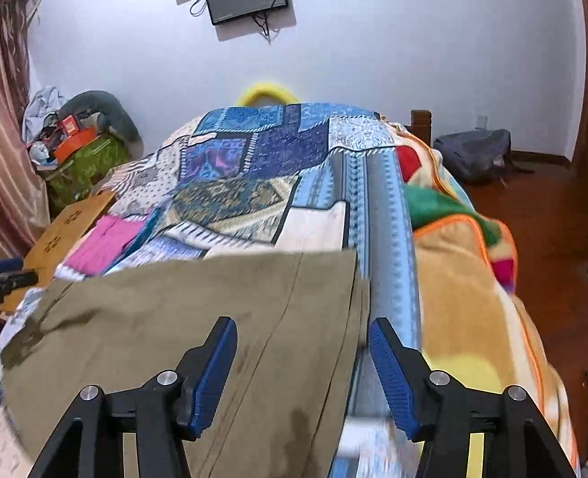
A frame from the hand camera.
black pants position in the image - Not visible
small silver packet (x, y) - Small silver packet not found
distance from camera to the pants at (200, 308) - 10 in
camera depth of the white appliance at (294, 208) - No white appliance visible
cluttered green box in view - Y
